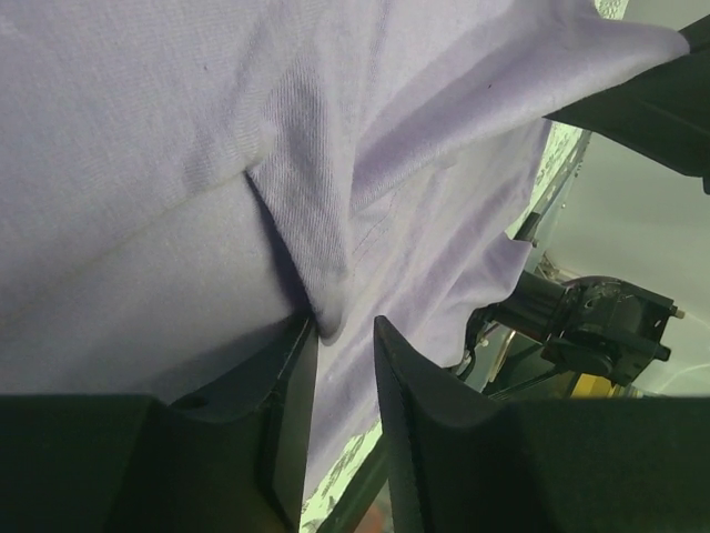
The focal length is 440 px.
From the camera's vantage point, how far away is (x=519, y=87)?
0.157 metres

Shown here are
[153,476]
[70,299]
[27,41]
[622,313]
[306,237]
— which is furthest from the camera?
[622,313]

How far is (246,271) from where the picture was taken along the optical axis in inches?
4.63

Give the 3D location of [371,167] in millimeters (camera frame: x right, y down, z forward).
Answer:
(8, -32, 136)

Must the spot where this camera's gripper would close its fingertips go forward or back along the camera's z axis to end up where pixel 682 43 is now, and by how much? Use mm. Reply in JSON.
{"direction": "forward", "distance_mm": 21}

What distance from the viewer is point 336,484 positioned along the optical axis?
281mm

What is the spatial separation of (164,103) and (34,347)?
0.050 meters

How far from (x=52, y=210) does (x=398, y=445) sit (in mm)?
71

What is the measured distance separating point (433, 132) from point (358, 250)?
0.158 feet

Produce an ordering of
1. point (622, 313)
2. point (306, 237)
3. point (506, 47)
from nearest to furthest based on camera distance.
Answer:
point (306, 237), point (506, 47), point (622, 313)

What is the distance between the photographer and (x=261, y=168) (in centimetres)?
10.0

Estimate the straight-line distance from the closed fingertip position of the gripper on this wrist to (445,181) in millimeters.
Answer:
93

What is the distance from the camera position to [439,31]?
14.3 centimetres

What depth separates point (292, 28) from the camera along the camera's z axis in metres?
0.092

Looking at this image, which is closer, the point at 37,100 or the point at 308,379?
the point at 37,100

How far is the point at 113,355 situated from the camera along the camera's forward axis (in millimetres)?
93

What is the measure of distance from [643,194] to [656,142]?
1.574 ft

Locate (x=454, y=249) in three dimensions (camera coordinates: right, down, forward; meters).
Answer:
(0.063, -0.012, 0.254)

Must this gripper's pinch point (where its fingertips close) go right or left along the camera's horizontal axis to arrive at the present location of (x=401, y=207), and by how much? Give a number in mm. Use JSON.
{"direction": "right", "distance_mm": 23}

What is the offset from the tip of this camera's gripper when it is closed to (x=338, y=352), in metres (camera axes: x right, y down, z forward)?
(-0.002, 0.017, 0.034)

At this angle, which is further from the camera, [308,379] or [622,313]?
[622,313]

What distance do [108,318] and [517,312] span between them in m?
0.408

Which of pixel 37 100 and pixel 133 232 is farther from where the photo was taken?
pixel 133 232

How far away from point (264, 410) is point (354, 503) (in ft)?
1.065

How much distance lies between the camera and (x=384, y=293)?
0.642 ft

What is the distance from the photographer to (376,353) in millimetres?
126

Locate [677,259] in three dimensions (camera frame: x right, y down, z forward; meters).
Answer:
(0.484, -0.016, 0.629)
